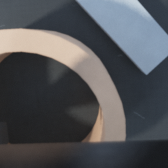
Please estimate how far the block at <131, 30> lies from the point at <18, 119>. Answer in mm.
approximately 94 mm
The block at <131, 30> vs the point at <70, 123>: is the first one farther from the camera?
no
Which would the camera see as farther away: the point at <134, 87> or the point at <122, 14>?
the point at <134, 87>
Where along the depth axis is the point at <129, 117>, counting from the camera? Answer in mm.
approximately 157 mm
distance camera the point at <18, 119>
Answer in mm.
approximately 159 mm
distance camera the point at <35, 55>
Answer in mm.
approximately 149 mm
how far away is the point at <22, 22> from the camera in this shot
Answer in mm.
approximately 145 mm
